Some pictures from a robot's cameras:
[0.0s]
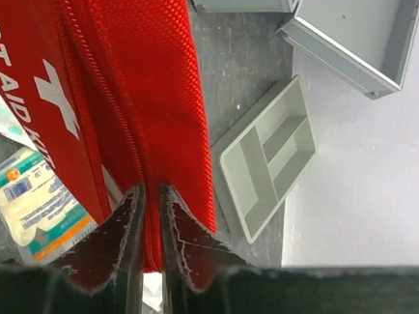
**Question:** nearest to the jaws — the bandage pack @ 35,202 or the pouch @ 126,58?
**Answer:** The pouch.

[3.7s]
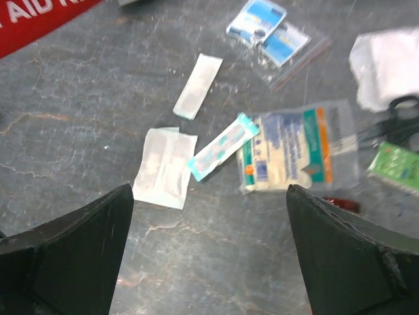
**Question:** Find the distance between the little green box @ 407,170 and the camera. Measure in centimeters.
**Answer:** 26.0 cm.

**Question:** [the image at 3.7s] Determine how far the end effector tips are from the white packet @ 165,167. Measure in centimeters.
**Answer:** 18.5 cm.

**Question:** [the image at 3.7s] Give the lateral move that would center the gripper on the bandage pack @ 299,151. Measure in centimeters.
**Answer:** Right 9.3 cm.

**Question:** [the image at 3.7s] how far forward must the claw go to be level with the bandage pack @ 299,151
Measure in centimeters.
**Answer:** 11.0 cm.

